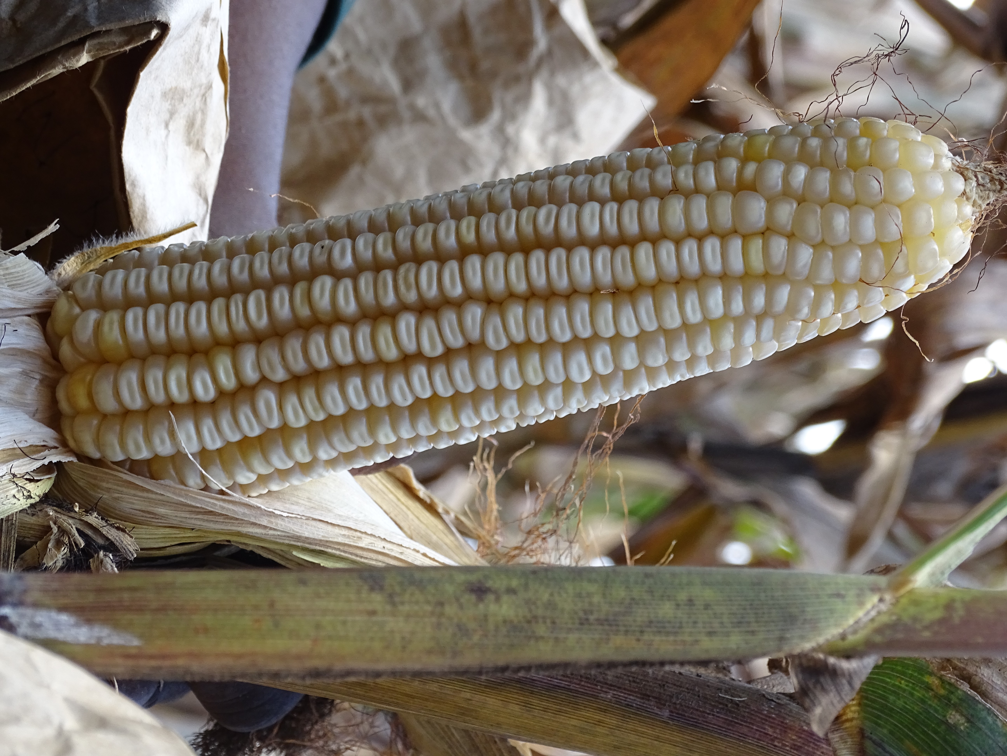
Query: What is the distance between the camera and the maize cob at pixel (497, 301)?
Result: 24.1 centimeters
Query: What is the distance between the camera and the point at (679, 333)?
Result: 23.7 centimeters
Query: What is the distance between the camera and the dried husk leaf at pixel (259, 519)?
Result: 25.0 centimeters
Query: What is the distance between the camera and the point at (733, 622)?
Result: 19.8 centimeters
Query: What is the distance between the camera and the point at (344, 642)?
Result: 19.0 centimeters
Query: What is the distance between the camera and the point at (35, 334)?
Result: 24.9 centimeters
